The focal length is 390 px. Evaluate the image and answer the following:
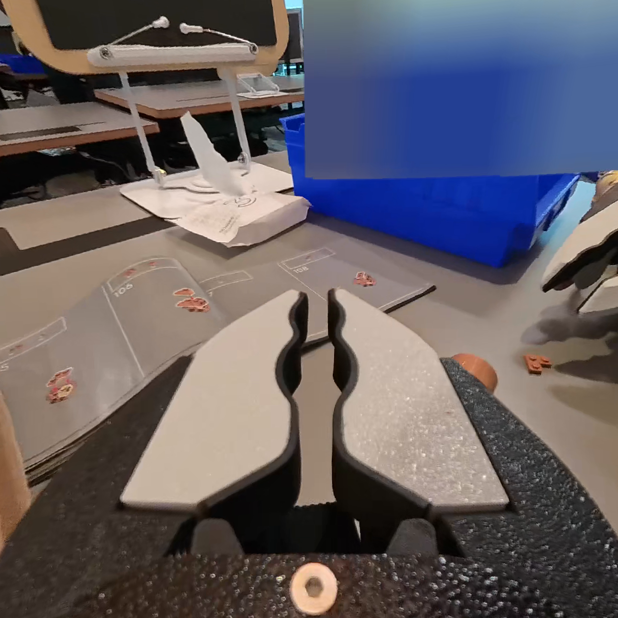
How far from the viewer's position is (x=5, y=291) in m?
0.346

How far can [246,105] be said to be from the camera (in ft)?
5.891

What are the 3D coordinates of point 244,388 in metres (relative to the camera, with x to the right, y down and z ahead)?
(-0.014, 0.018, 0.085)

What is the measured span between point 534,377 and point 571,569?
231mm

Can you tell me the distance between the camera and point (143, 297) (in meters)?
0.269

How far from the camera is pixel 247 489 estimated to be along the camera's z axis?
0.212 feet

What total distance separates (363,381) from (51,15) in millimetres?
559

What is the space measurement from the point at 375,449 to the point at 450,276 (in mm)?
321

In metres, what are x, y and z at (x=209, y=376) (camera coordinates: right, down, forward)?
(-0.023, 0.016, 0.088)

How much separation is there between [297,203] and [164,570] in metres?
0.422

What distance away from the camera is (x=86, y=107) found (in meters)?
1.917

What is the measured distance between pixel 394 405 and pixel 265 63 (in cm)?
62.3

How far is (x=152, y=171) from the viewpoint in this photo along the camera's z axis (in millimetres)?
544

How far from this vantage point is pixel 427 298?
0.333 m

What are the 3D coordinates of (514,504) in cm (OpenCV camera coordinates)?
(3.4, 3.2, 6.0)

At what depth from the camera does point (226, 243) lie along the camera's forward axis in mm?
388

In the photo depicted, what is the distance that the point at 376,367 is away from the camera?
0.296 feet
